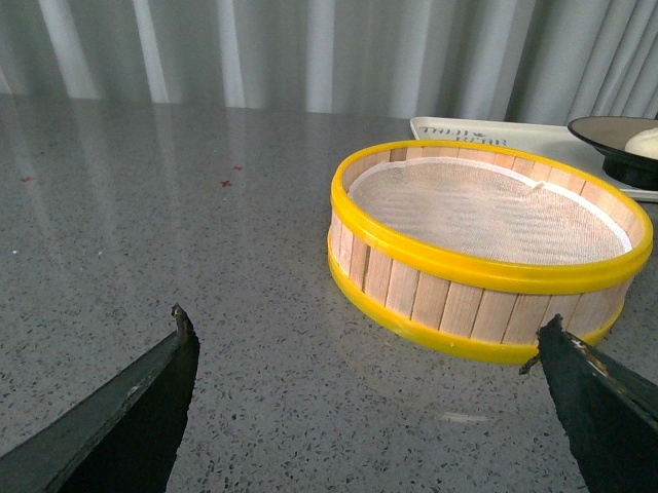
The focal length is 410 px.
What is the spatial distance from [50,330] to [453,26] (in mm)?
690

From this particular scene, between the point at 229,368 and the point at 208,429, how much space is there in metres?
0.039

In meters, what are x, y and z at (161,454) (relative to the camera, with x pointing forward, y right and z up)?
(0.082, -0.034, -0.041)

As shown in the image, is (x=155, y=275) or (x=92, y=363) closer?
(x=92, y=363)

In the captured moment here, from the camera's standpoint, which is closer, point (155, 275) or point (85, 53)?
point (155, 275)

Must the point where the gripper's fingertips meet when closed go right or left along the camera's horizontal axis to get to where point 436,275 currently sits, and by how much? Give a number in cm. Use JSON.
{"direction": "right", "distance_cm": 5.0}

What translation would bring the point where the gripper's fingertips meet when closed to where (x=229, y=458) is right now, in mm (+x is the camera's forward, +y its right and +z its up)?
(83, -54, -72)

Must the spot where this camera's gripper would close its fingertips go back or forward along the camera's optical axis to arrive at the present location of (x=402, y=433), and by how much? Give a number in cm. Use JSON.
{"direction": "forward", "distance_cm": 9.7}

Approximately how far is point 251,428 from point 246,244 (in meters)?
0.175

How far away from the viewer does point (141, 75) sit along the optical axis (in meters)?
0.726

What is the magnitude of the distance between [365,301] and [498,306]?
0.269ft

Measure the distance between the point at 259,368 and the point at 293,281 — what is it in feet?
0.278

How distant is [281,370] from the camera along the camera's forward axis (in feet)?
0.756

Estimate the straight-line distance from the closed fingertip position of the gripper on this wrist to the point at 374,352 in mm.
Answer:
149

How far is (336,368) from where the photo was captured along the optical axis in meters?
0.233

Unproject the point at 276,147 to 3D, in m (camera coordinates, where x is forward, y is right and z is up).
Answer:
(0.573, -0.073, 0.148)

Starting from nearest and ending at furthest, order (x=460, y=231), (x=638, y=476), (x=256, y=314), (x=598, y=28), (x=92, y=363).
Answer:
(x=638, y=476)
(x=92, y=363)
(x=256, y=314)
(x=460, y=231)
(x=598, y=28)

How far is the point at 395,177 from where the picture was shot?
1.261ft

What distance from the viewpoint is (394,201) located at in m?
0.360

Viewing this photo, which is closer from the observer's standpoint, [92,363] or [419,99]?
[92,363]

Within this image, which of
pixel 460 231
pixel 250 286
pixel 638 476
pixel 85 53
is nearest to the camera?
pixel 638 476

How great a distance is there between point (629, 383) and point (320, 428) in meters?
0.151

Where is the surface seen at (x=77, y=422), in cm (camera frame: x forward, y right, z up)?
(6.6, -4.1, -2.8)

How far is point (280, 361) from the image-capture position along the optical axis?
0.236 m

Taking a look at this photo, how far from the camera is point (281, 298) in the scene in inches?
11.21

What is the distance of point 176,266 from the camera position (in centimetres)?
31.2

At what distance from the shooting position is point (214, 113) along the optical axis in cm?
72.5
